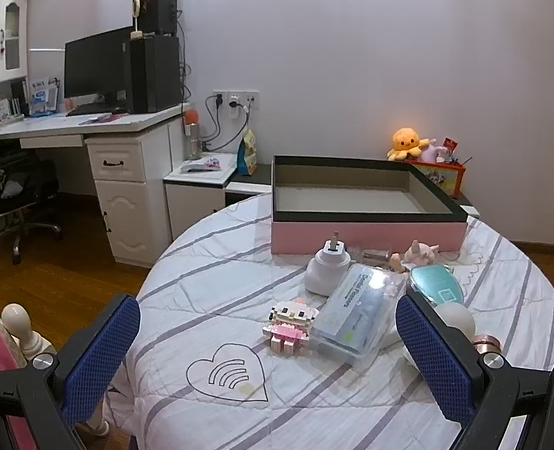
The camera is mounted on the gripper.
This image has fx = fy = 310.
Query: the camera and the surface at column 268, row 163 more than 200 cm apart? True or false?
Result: false
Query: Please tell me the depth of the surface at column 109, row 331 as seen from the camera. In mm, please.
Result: 82 mm
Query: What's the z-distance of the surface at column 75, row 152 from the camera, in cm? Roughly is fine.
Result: 178 cm
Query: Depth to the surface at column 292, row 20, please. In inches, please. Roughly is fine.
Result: 49 in
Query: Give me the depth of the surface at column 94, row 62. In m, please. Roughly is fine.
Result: 1.31 m
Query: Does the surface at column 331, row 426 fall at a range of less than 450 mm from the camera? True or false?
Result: true
